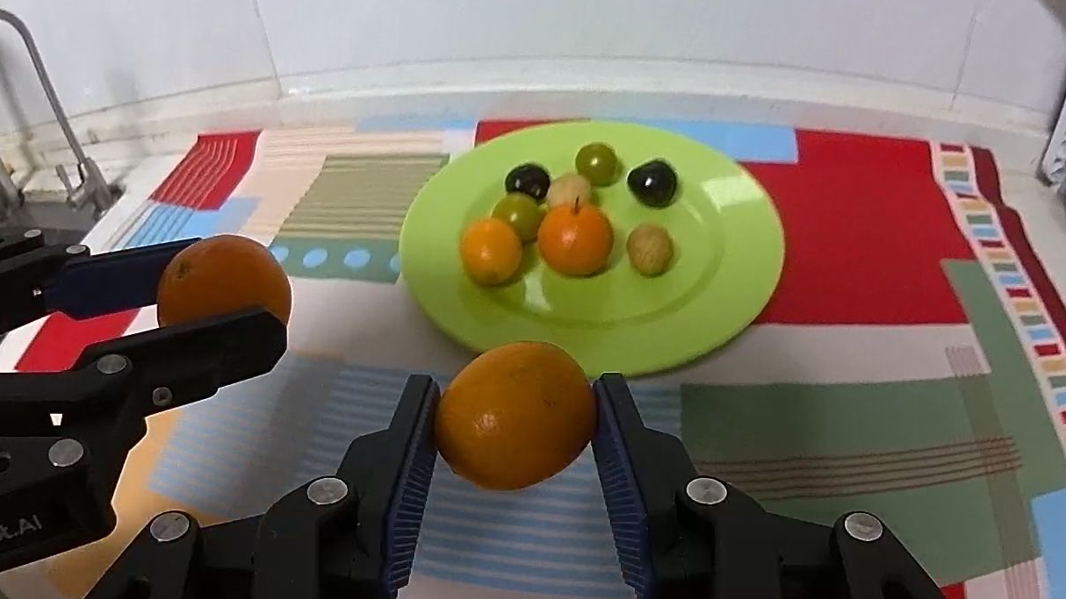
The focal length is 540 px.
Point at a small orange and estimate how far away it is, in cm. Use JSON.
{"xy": [514, 417], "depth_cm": 9.6}
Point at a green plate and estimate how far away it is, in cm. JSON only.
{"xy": [616, 319], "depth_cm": 26.1}
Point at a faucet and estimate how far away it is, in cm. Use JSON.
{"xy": [90, 192], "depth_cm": 42.1}
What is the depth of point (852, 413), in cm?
20.7
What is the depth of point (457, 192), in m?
0.338
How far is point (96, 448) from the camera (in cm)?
6.8
